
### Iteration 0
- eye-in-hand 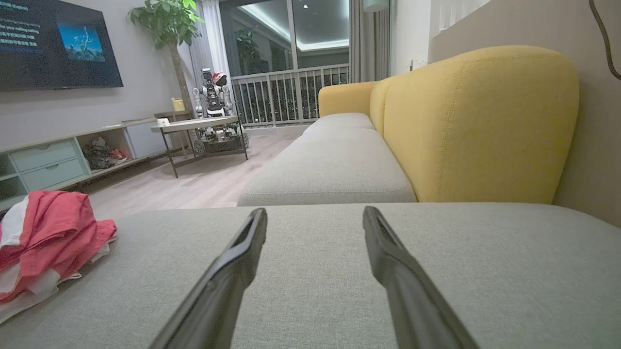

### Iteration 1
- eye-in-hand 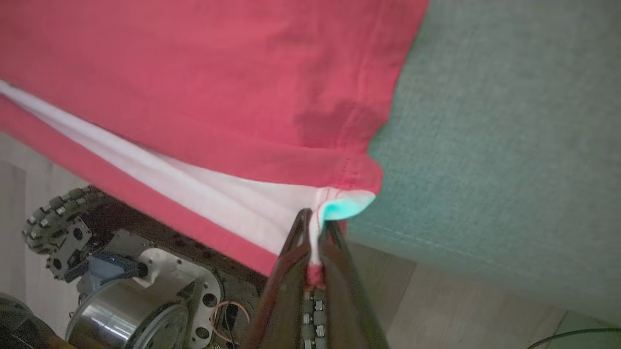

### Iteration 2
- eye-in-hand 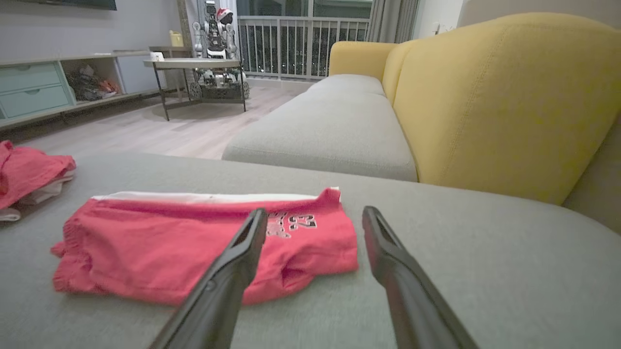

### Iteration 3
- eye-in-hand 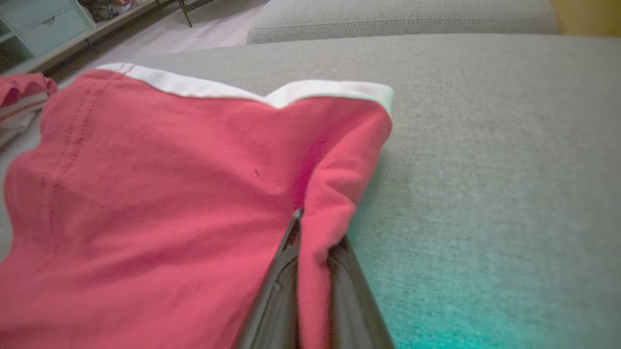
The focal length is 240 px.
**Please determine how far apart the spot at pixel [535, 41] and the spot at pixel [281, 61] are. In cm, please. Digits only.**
24

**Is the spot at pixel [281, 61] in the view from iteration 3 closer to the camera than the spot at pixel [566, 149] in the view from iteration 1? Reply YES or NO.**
NO

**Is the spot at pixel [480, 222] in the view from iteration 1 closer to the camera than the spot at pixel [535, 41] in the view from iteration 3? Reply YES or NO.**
YES

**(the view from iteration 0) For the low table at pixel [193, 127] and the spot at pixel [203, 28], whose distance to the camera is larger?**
spot at pixel [203, 28]

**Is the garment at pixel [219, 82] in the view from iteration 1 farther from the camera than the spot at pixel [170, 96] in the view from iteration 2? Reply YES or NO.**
NO

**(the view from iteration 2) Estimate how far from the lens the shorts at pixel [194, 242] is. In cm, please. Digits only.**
22

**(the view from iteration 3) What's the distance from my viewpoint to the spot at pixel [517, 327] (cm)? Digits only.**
8

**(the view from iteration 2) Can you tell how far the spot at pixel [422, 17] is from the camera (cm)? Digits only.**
223

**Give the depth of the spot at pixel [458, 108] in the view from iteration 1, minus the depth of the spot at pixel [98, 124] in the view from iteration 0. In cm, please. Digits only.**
-202

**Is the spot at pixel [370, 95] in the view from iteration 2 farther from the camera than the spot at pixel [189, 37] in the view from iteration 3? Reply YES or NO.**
NO

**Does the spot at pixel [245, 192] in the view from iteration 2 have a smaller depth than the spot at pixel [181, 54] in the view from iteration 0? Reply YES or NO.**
YES

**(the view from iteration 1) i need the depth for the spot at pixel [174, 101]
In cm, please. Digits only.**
13

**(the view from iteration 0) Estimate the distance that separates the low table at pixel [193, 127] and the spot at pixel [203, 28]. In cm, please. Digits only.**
207

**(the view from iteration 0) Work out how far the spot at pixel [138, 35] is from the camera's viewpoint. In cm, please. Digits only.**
253

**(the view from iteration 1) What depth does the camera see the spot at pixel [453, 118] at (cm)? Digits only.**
11

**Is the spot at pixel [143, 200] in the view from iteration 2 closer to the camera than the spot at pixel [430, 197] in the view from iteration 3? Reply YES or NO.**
NO

